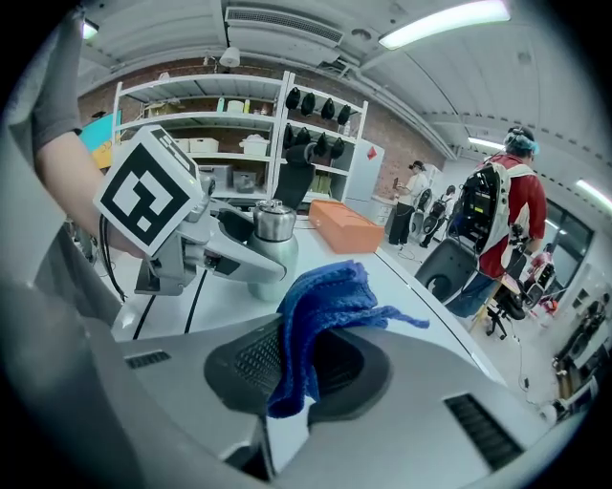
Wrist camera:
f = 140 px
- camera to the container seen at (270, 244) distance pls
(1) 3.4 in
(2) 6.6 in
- (2) 6.6 in
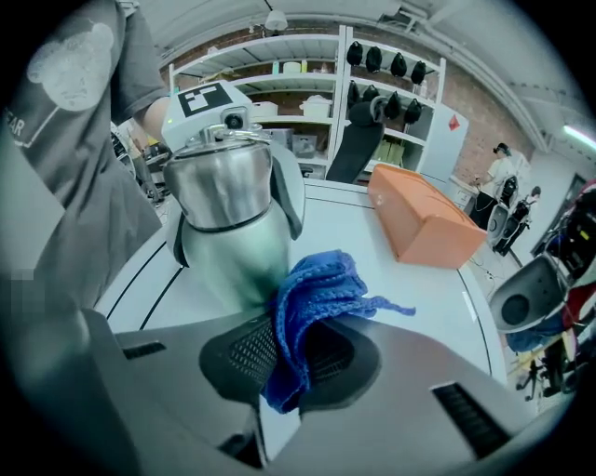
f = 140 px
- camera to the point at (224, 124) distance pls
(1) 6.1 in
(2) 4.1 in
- (2) 4.1 in
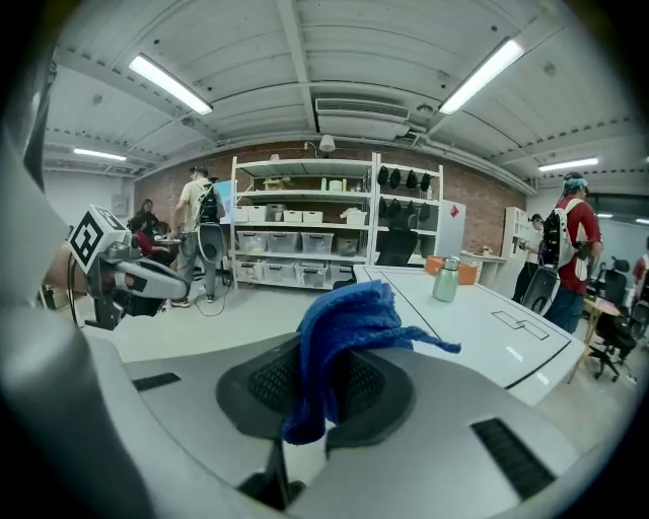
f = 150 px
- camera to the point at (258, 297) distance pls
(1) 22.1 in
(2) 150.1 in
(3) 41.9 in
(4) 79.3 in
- (4) 79.3 in
